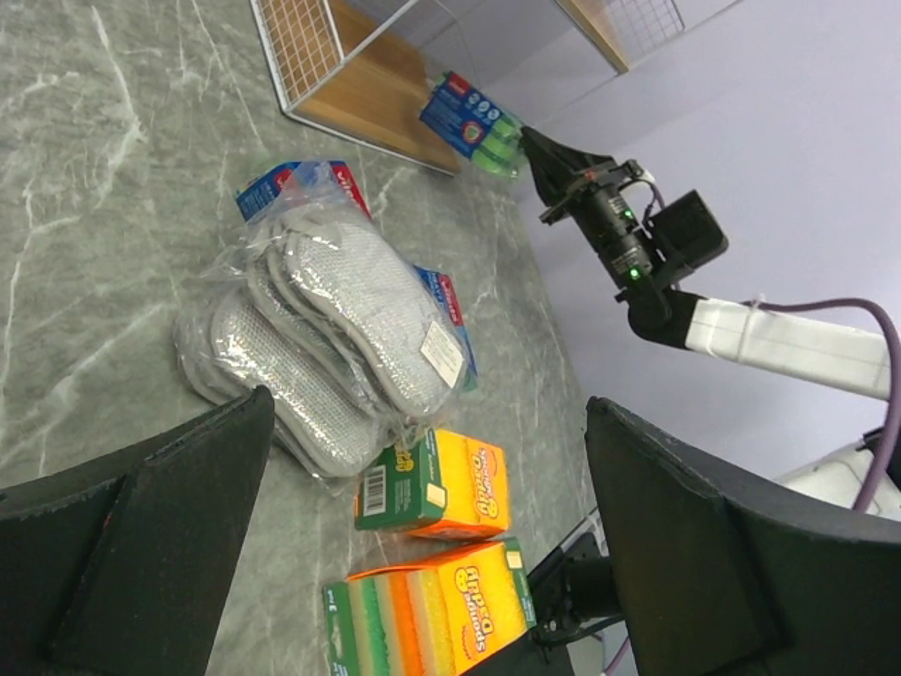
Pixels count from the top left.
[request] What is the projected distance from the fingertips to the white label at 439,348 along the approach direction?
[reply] 15.4 centimetres along the approach axis.
